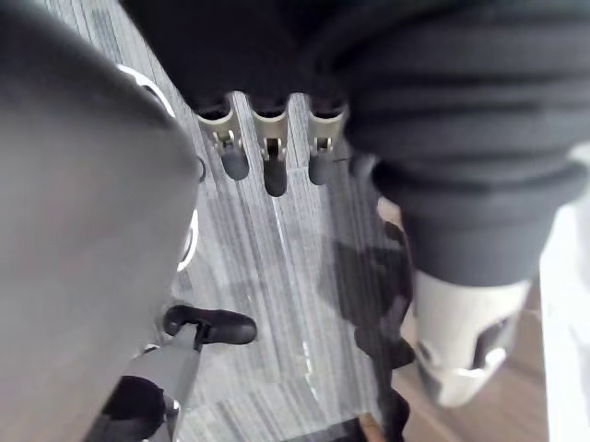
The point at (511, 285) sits 3 inches from the camera.
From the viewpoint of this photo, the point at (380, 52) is 2 inches away.
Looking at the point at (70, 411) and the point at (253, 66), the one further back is the point at (70, 411).
